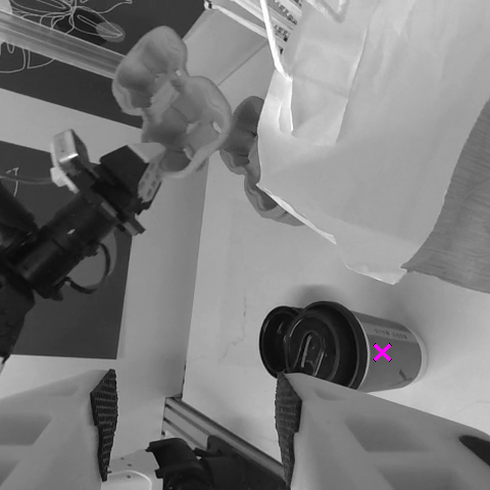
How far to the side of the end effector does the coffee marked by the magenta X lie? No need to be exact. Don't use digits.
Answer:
right: sixteen centimetres
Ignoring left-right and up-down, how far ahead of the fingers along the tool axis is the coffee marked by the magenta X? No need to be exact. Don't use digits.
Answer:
twenty centimetres
